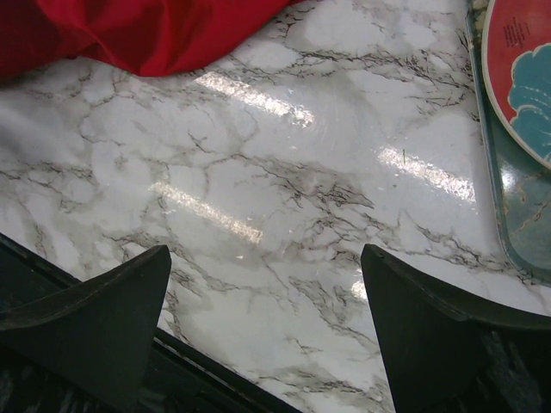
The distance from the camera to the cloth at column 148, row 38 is twelve inches.
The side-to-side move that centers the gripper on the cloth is four inches left.
